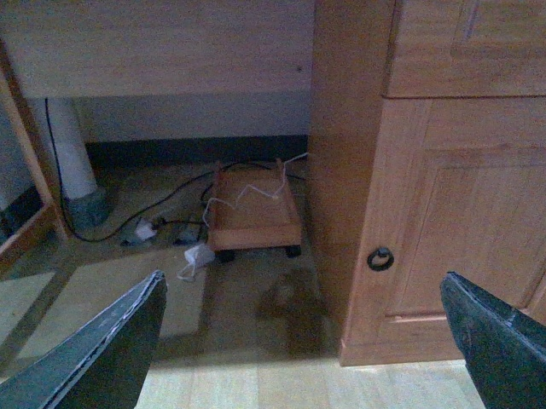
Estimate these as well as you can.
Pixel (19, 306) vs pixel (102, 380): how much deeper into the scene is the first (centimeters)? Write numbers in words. Seventy-six centimetres.
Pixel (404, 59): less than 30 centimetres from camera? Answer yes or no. No.
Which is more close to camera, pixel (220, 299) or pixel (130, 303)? Pixel (130, 303).
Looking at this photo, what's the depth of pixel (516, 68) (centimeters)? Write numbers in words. Thirty-eight centimetres.
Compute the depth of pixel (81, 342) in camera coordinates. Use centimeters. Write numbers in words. Seven centimetres.
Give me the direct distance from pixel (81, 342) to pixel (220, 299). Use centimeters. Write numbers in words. Eighty centimetres.
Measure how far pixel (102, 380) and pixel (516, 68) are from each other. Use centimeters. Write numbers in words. Forty-eight centimetres.
